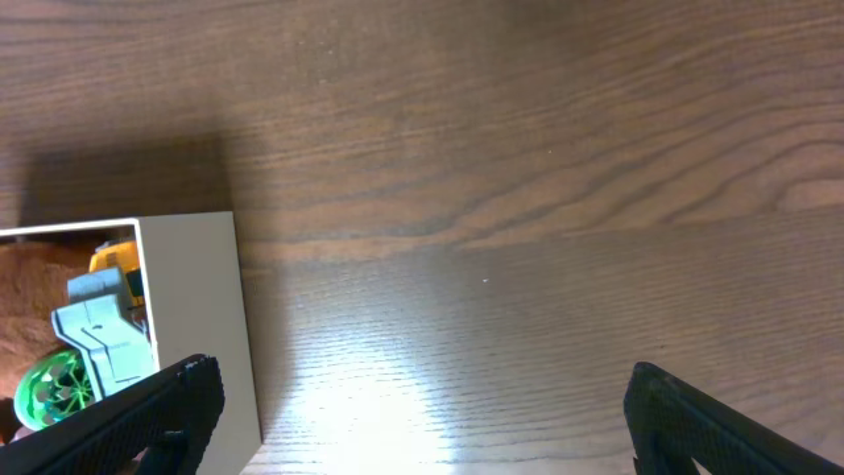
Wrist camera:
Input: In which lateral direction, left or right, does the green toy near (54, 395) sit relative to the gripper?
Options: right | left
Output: left
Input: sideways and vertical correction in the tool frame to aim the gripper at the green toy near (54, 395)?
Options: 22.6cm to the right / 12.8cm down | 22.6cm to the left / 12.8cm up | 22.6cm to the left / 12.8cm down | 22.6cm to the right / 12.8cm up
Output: 22.6cm to the left / 12.8cm down
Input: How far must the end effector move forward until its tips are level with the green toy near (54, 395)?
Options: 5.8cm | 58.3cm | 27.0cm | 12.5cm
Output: 12.5cm
